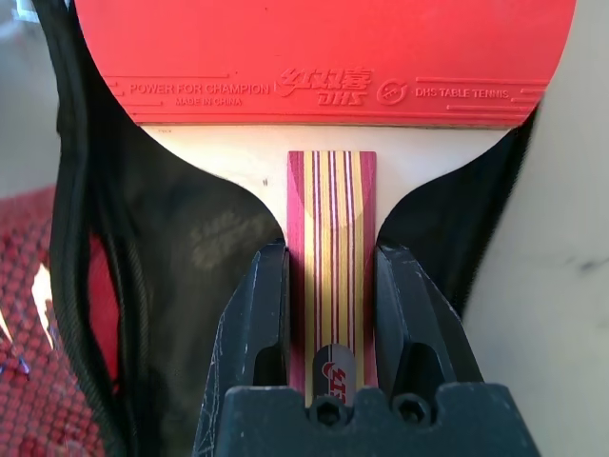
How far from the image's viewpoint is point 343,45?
105 mm

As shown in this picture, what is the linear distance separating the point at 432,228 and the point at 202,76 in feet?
0.332

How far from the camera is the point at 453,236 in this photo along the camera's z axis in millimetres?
148

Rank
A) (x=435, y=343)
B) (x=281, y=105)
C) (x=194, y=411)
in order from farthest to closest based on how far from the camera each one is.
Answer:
(x=194, y=411)
(x=281, y=105)
(x=435, y=343)

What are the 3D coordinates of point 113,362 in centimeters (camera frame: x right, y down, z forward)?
(-7.3, 5.3, 14.7)

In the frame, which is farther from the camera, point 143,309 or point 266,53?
point 143,309

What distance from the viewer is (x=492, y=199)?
0.150 meters

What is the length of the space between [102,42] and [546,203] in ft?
0.564

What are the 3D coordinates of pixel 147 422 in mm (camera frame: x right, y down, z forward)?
(-61, 79, 150)

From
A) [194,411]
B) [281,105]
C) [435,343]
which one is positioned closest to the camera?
[435,343]

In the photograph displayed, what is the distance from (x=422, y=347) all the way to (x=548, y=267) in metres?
0.105

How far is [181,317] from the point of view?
0.500 feet

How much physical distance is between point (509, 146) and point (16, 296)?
20.4cm

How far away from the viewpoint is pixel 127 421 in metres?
0.147

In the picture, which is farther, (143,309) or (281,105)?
(143,309)

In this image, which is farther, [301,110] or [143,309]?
[143,309]

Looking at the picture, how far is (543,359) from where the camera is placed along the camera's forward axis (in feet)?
0.497

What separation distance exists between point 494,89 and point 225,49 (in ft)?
0.262

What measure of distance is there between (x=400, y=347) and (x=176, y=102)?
3.60 inches

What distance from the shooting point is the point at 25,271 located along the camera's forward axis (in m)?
0.142

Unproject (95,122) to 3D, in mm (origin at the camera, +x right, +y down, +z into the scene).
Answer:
(-82, -43, 151)

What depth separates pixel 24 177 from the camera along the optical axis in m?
0.168

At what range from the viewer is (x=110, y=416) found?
142mm
